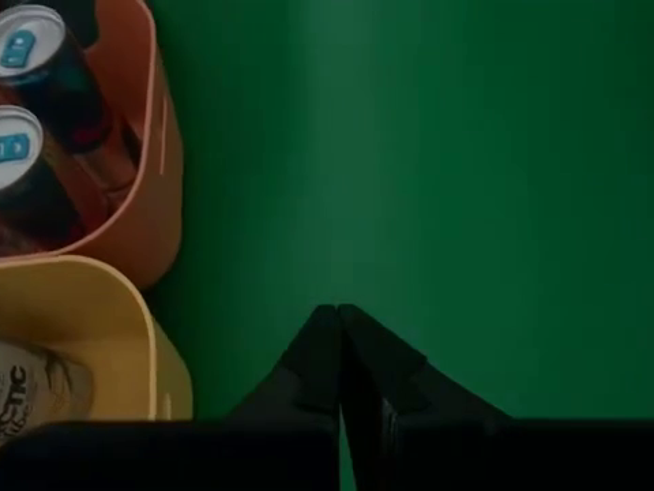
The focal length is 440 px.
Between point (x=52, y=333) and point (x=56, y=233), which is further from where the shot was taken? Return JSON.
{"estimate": "point (x=52, y=333)"}

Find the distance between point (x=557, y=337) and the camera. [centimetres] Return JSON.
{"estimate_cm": 29.4}

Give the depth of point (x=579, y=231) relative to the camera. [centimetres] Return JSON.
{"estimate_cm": 32.3}

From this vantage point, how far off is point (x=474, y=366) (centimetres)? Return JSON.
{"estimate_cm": 28.7}

